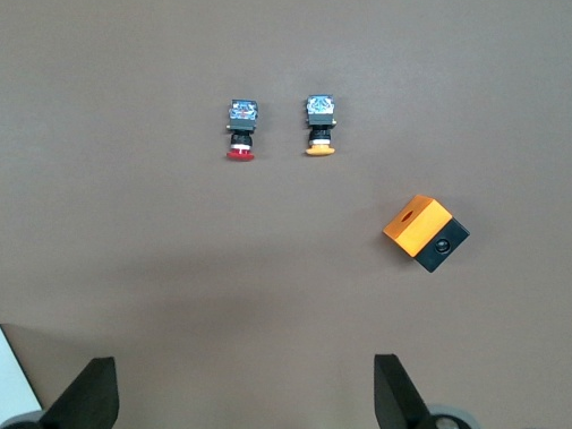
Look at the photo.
> Give me the range from the camera to the surface at [560, 66]. Report lengths in cm.
60
> Work out how far the red-capped button at [240, 129] is from the camera's viewpoint. Report lengths in cm.
59
> Tell me the distance from the camera to the surface at [365, 421]. Report lengths in cm.
67
> From the camera, how far is the surface at [424, 31] in cm?
59
> Give me the range from the camera to the surface at [307, 198]. Report lengths in cm.
62
> The surface at [424, 31] and the red-capped button at [240, 129]: distance in cm?
28
> How far is the surface at [306, 340] to the surface at [561, 37] in cm?
55
> Camera distance of the surface at [561, 37] in cm?
59
